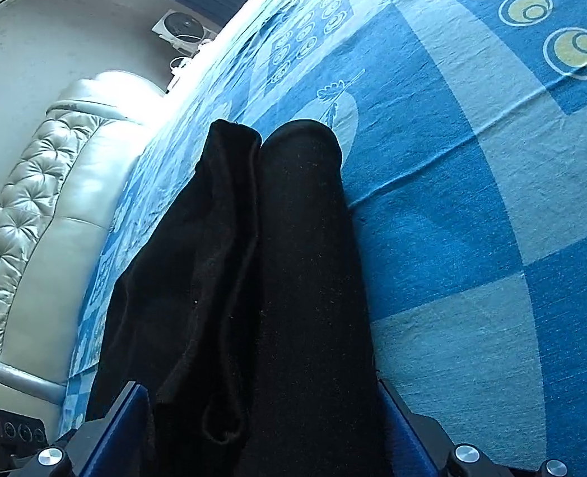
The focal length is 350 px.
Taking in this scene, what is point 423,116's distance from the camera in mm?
155

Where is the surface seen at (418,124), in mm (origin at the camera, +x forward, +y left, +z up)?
(156, -62, 58)

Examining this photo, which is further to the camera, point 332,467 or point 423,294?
point 423,294

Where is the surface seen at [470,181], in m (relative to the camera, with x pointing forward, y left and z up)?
(0.120, -0.069, 0.024)

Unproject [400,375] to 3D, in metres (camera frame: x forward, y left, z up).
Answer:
(0.110, -0.039, -0.046)

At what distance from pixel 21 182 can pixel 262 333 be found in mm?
1507

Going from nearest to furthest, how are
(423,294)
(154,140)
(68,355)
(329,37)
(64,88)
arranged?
(423,294), (329,37), (68,355), (154,140), (64,88)

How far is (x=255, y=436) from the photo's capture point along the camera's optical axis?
0.366 ft

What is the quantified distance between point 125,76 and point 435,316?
6.631ft

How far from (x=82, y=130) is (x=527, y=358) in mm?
1728

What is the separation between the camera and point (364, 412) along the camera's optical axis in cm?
9.6

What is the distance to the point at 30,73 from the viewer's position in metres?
1.51

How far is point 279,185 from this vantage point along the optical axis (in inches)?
6.51

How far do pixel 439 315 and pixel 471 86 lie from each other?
0.355 ft

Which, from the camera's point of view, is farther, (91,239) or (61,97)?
(61,97)

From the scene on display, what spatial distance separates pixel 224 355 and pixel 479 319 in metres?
0.10

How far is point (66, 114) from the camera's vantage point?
133.5 cm

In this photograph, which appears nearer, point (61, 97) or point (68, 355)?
point (68, 355)

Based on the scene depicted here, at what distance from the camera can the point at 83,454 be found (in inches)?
2.48

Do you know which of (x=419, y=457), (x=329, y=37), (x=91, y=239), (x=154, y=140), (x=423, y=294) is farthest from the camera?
(x=154, y=140)

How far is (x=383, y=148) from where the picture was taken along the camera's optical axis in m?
0.17

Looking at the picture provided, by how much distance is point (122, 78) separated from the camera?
5.215 ft
